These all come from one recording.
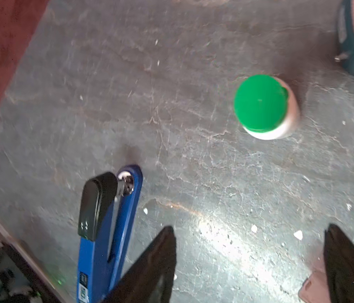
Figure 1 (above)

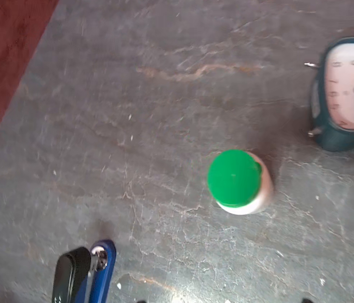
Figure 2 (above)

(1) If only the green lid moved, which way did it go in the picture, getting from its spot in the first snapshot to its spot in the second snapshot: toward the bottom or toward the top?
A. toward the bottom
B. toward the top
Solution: A. toward the bottom
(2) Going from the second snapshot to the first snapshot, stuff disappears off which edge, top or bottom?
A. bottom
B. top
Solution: B. top
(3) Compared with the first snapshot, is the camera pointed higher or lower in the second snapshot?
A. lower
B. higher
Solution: B. higher
